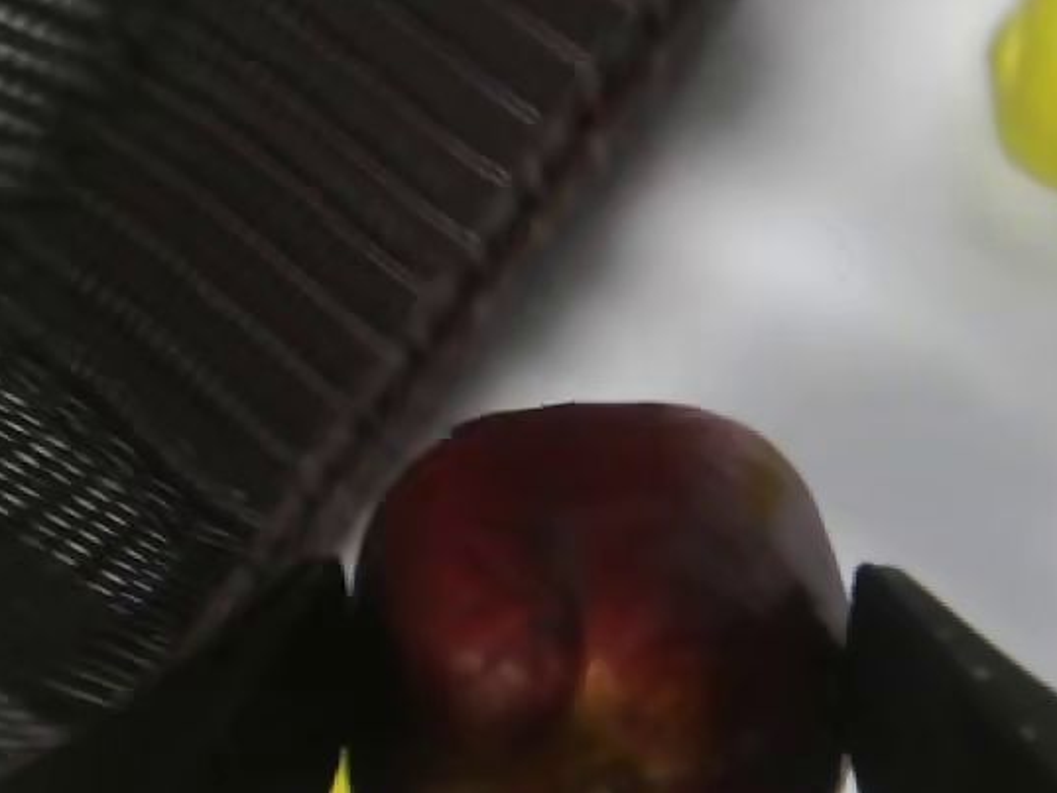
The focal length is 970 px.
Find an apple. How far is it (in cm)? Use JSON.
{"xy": [603, 595], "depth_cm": 9.7}
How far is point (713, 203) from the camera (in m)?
0.300
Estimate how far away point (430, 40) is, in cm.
30.1
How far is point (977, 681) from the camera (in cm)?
8.9
